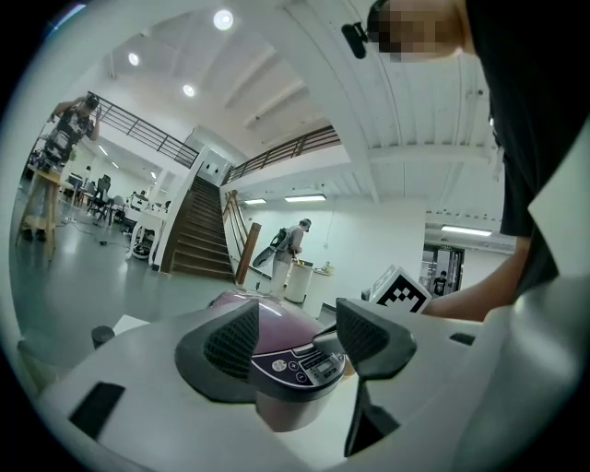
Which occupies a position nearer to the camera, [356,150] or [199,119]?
[356,150]

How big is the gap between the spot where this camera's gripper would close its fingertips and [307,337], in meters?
0.19

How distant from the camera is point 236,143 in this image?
221.76 inches

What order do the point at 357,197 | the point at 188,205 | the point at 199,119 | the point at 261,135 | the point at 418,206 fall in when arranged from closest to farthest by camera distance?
1. the point at 188,205
2. the point at 418,206
3. the point at 357,197
4. the point at 199,119
5. the point at 261,135

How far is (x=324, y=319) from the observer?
205.7 cm

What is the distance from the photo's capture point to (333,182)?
9.412 ft

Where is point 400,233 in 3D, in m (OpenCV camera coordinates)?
(1.924, -0.011, 2.255)

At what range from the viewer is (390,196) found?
2525 mm

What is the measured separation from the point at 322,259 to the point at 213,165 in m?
7.53

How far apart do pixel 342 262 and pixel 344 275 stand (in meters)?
0.27

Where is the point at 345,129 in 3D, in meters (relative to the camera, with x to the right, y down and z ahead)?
(0.547, -1.211, 1.332)

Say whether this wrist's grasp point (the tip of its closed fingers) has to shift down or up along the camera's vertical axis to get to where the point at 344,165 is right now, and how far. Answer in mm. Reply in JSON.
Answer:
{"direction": "up", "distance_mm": 1095}

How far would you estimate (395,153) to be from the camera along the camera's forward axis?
1.46 metres

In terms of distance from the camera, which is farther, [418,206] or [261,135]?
[261,135]

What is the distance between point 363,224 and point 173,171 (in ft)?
20.80

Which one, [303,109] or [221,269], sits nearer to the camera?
[221,269]

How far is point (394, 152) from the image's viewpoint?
146.4cm

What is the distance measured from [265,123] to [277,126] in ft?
1.95

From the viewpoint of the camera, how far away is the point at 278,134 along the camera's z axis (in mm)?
5718

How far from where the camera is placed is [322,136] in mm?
2765

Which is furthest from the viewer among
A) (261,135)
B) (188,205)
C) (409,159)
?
(261,135)

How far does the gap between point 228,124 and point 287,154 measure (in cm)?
447.0

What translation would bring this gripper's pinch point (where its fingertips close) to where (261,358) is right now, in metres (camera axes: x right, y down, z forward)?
(-0.060, 0.125, 0.047)

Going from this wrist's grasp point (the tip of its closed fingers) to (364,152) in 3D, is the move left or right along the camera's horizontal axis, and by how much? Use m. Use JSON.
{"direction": "right", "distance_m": 0.866}

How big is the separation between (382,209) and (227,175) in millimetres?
6239

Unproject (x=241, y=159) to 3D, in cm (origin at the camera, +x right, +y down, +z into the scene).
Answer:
(-291.9, -390.2, 648.0)

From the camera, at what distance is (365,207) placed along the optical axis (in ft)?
9.20
